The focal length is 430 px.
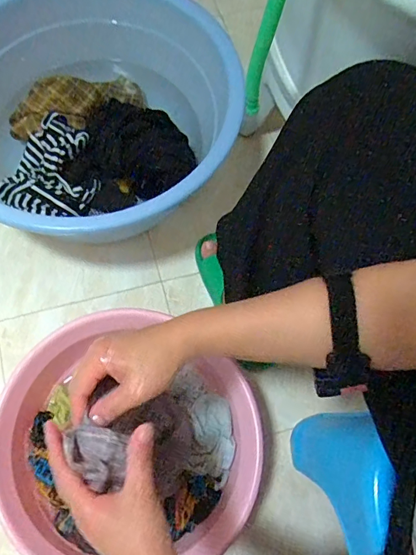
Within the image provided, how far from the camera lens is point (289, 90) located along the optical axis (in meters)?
0.67

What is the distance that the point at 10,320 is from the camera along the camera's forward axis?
0.73 m

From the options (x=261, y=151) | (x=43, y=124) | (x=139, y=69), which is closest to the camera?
(x=43, y=124)

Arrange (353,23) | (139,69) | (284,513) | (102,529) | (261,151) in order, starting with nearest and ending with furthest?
(102,529) → (353,23) → (284,513) → (139,69) → (261,151)

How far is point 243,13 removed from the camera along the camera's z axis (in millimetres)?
1027

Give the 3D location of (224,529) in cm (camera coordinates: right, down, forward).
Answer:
(2.0, 32.1, 55.0)

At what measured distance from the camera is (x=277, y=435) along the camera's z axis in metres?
0.71

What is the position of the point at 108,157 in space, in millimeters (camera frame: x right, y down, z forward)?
(-178, -213, 760)

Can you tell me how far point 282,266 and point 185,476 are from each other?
345 millimetres

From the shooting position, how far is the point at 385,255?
64.8cm

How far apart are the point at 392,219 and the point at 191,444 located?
1.367ft

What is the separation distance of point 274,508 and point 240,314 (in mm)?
440

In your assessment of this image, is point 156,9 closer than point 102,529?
No

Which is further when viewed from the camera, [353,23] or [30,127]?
[30,127]

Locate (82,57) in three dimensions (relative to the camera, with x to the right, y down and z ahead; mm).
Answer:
(-250, -437, 846)

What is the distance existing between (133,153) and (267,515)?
2.085 ft

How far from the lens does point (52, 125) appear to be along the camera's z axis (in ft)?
2.40

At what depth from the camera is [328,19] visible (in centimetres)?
48.6

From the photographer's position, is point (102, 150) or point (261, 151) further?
point (261, 151)

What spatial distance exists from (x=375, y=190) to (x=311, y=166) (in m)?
0.09

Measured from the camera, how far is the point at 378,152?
0.53 metres

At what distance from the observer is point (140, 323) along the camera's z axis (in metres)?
0.62

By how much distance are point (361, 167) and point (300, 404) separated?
1.247ft
